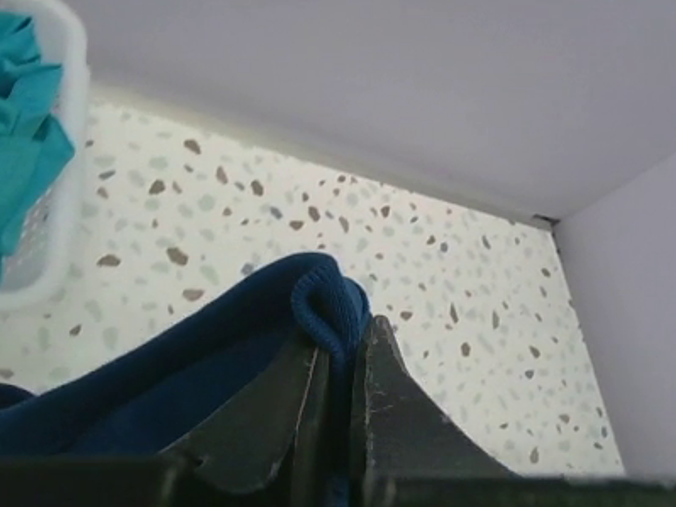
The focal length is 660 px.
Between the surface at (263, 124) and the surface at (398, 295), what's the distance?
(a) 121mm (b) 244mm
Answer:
(b)
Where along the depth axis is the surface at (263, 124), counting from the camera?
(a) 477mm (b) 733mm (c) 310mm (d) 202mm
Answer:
(b)
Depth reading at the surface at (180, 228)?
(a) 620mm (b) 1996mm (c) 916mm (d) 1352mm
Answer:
(a)
